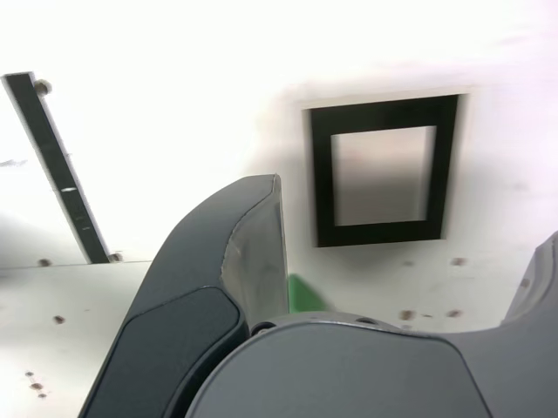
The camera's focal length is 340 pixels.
How far is the strip at column 57, row 171 to the green cube at column 304, row 294 in m? Just the number. Answer: 0.212
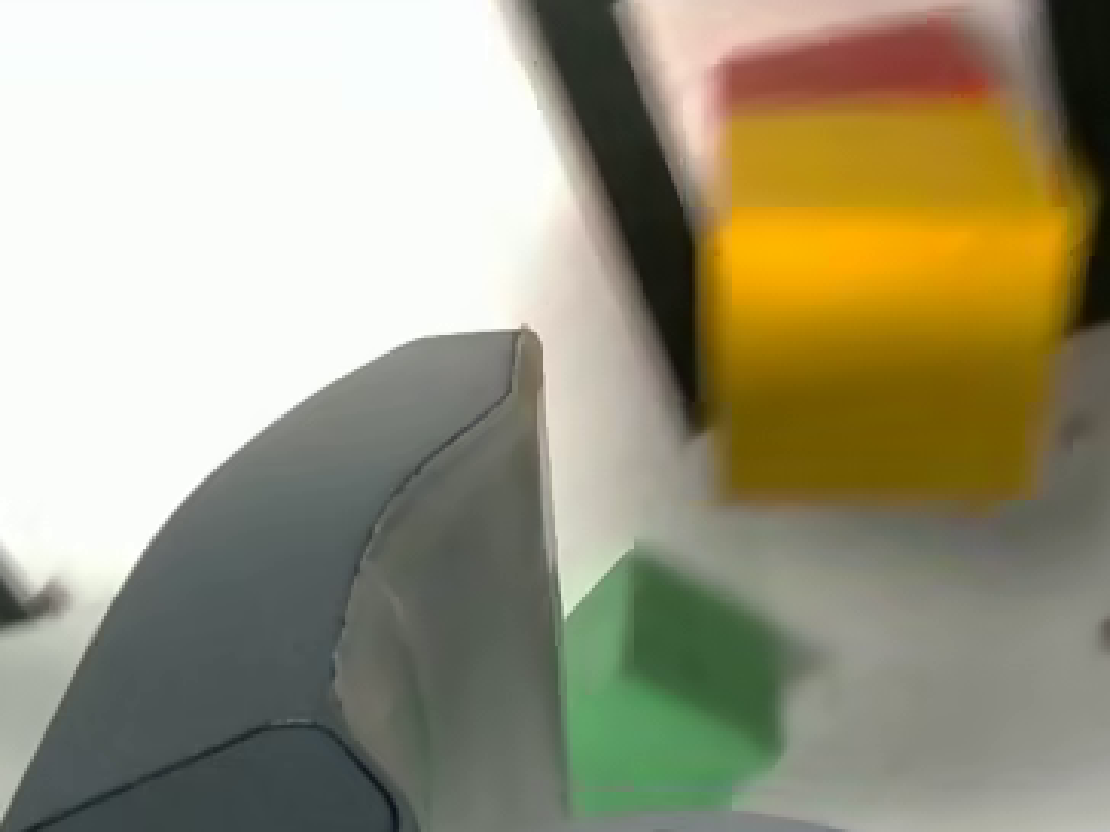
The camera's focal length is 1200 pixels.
How far is the red cube at column 858, row 68 to the green cube at column 666, row 678 in m? Just the number. Answer: 0.119
